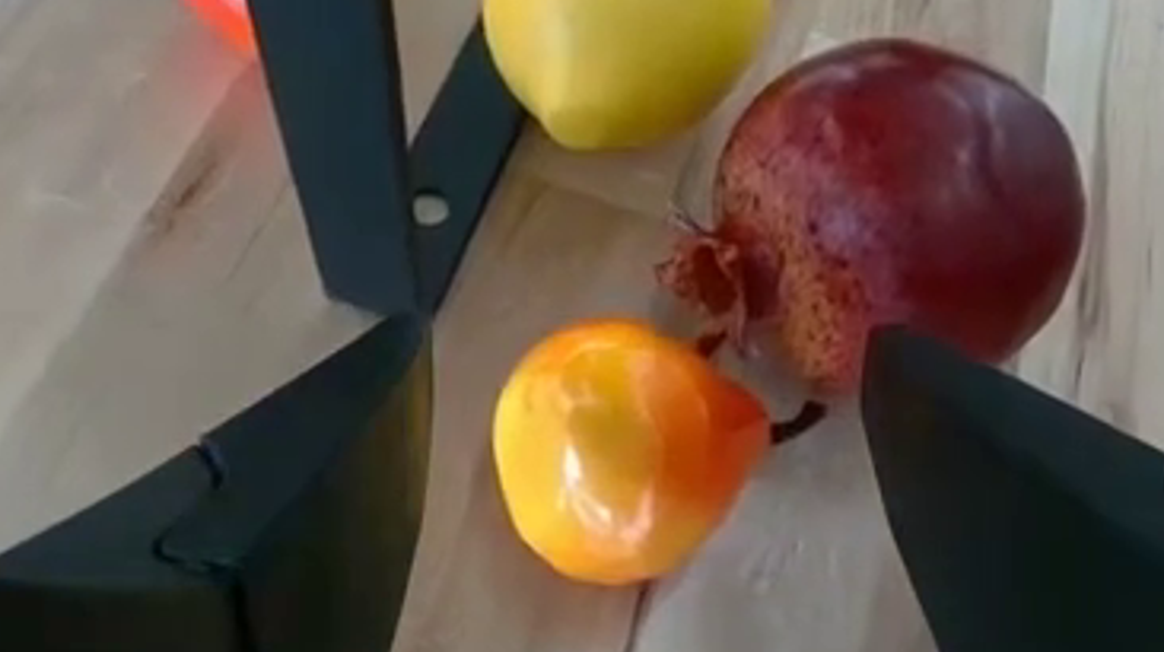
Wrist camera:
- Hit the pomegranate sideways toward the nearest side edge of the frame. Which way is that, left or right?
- Right.
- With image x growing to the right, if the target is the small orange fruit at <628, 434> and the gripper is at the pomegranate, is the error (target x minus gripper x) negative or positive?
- Negative.
